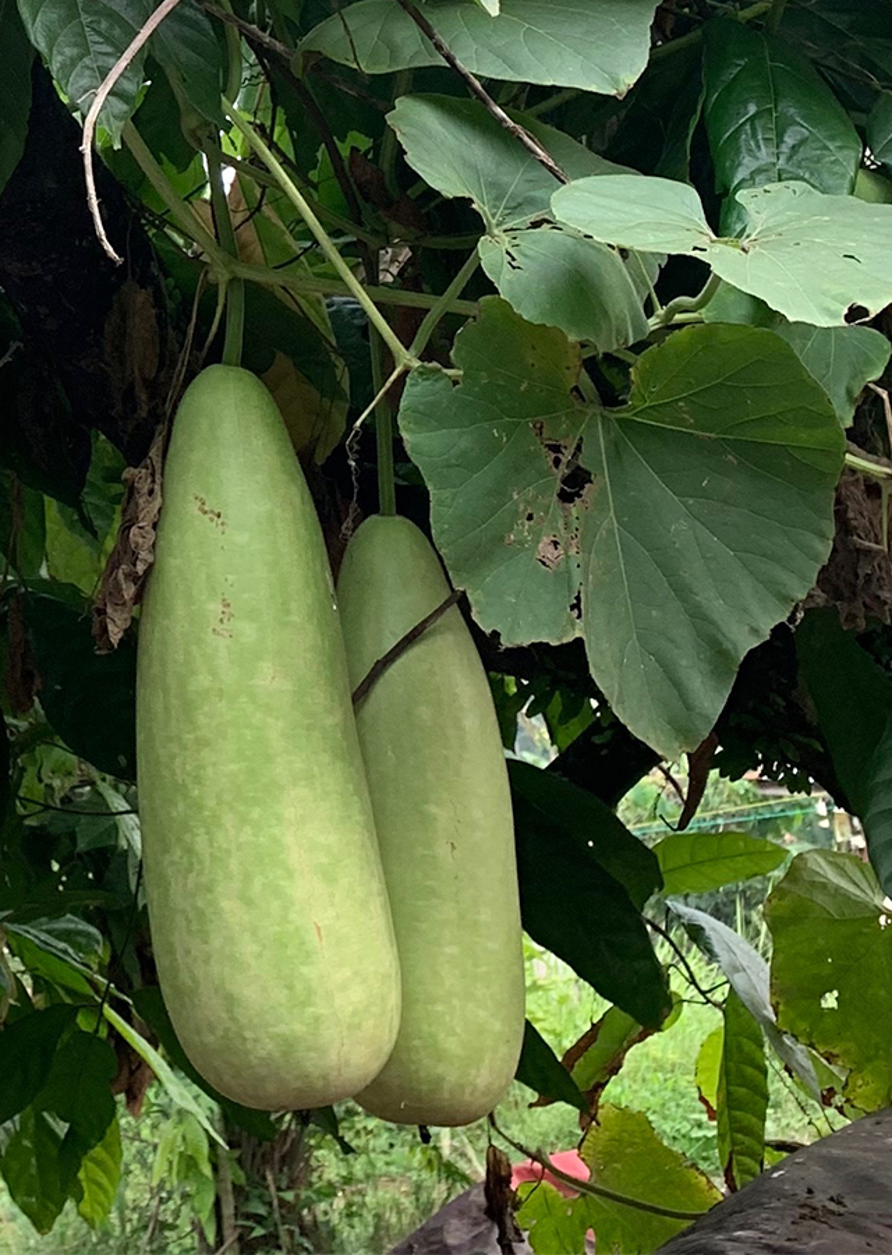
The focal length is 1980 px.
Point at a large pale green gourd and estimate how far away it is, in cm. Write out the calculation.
Position in the image: (254, 773)
Opposite edges: (215, 366), (293, 1107)
Apparent span = √((293 − 215)² + (1107 − 366)²) = 745 px
Actual span ≈ 38.9 cm
Distance = focal length × actual span ÷ apparent span = 1980 × 38.9 ÷ 745 = 103.4 cm
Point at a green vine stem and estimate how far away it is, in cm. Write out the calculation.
Position in the image: (318, 233)
Opposite edges: (229, 102), (407, 361)
Apparent span = √((407 − 229)² + (361 − 102)²) = 314 px
Actual span ≈ 17.0 cm
Distance = focal length × actual span ÷ apparent span = 1980 × 17.0 ÷ 314 = 107.2 cm
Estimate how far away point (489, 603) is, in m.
1.055
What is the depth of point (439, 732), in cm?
111.4
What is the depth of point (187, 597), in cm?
105.4
